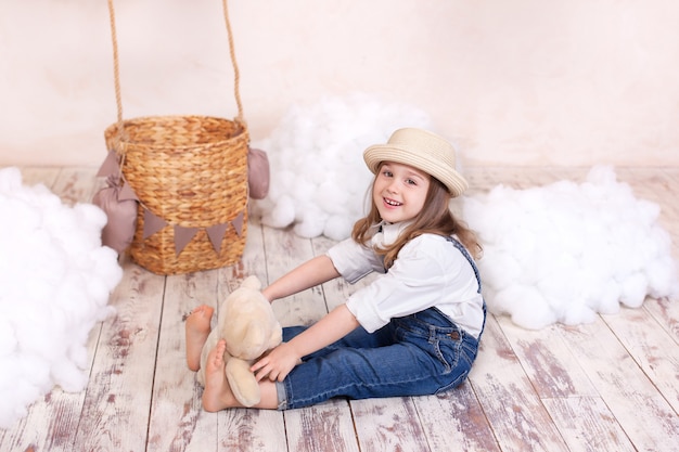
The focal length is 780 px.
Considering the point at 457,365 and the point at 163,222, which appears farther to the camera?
the point at 163,222

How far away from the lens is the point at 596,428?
152 centimetres

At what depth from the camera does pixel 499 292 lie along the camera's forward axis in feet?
6.40

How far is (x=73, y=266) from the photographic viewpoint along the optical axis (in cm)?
178

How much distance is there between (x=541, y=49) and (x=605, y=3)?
0.29 meters

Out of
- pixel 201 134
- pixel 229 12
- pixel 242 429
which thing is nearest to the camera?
pixel 242 429

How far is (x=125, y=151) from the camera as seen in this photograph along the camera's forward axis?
1.97 metres

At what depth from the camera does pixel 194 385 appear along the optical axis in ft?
5.29

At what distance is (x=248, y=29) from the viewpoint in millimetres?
2799

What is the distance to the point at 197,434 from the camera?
146cm

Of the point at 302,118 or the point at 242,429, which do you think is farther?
the point at 302,118

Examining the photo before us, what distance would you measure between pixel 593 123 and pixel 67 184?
2.04m

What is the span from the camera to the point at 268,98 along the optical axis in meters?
2.90

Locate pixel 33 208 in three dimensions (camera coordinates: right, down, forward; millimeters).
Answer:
(-692, -39, 1752)

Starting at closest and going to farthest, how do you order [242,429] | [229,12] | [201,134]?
1. [242,429]
2. [201,134]
3. [229,12]

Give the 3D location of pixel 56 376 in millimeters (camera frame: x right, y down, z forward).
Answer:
(-575, 307, 1579)

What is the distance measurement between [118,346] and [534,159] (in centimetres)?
197

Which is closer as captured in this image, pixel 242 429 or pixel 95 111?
pixel 242 429

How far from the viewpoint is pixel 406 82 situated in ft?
9.67

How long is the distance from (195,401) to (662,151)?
7.86ft

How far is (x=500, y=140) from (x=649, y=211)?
102 cm

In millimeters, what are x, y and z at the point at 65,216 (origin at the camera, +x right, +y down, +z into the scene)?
(-647, -23, 1832)

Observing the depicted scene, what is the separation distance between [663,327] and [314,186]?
108cm
